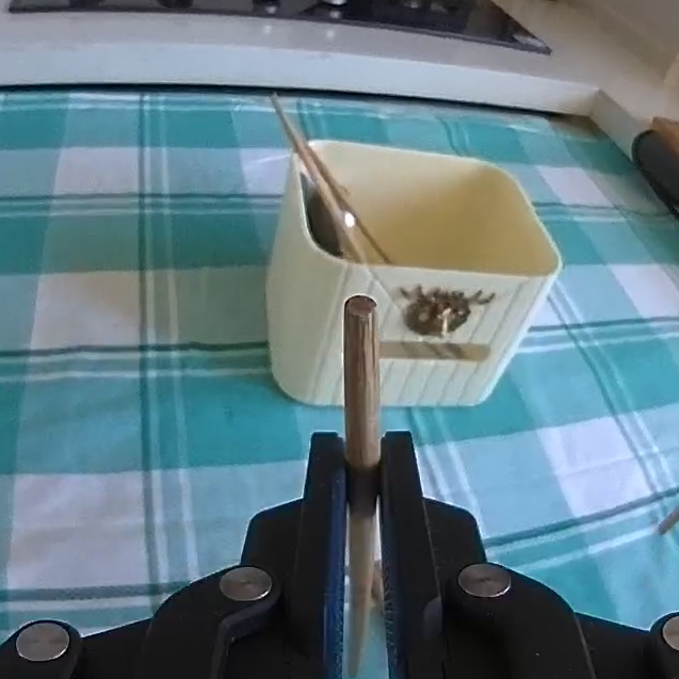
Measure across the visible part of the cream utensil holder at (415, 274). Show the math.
Actual span ≈ 17.7 cm
Opposite edges: (398, 406), (427, 153)
Span in pixels = √((427 - 398)² + (406 - 153)²) = 255 px
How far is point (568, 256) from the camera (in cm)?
63.0
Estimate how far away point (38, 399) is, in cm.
37.7
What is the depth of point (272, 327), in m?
0.44
